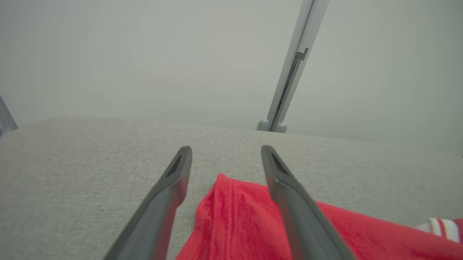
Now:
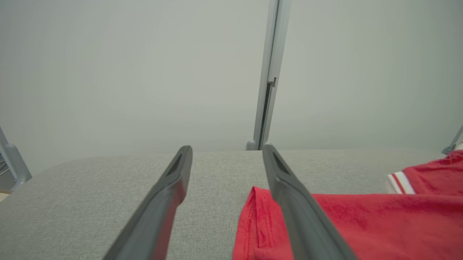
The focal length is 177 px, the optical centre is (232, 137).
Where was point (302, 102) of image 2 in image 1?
[331, 82]
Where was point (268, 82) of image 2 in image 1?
[297, 53]
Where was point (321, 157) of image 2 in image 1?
[355, 150]
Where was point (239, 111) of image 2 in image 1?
[257, 83]
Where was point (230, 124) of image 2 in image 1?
[245, 98]
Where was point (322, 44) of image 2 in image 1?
[370, 15]
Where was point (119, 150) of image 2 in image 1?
[117, 112]
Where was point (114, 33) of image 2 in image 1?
out of view
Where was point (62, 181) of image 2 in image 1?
[38, 143]
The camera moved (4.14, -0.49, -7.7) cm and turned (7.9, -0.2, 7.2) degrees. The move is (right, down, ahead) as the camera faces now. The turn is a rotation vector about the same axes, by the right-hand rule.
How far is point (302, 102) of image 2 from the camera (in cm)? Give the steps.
In image 1: (331, 82)
Lens distortion: small
Without the rotation = (331, 82) rotated by (-7.9, 0.2, -7.2) degrees = (322, 96)
Parallax in x = 322 - 302 = 20 px
Pixels from centre = 322 - 232 = 90 px
Depth = (focal length · move right - pixels from centre · move ahead) / parallax = (177 · 4.14 - 90 · (-7.7)) / 20 = (732.78 - (-693)) / 20 = 1425.78 / 20 = 71.3 cm
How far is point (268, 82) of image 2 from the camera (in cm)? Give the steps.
In image 1: (297, 53)
Lens distortion: small
Without the rotation = (297, 53) rotated by (-7.9, 0.2, -7.2) degrees = (285, 74)
Parallax in x = 285 - 268 = 17 px
Pixels from centre = 285 - 232 = 53 px
Depth = (focal length · move right - pixels from centre · move ahead) / parallax = (177 · 4.14 - 53 · (-7.7)) / 17 = (732.78 - (-408.1)) / 17 = 1140.88 / 17 = 67.1 cm
